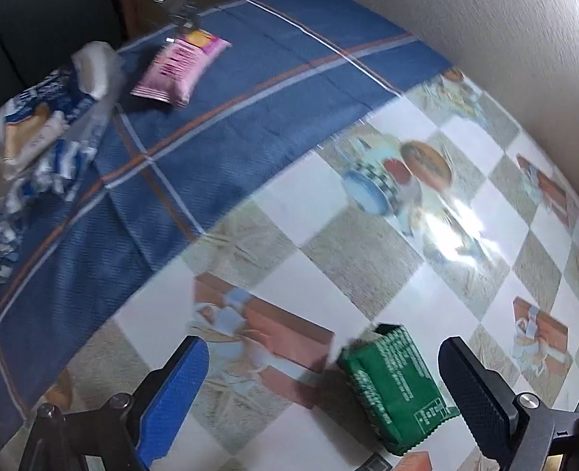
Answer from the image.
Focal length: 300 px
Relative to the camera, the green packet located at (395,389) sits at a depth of 139 millimeters.
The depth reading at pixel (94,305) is 166 millimeters.
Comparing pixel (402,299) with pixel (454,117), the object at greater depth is pixel (454,117).
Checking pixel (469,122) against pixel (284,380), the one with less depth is pixel (284,380).
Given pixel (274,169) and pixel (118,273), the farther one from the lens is pixel (274,169).
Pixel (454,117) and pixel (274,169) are 205 millimeters apart.
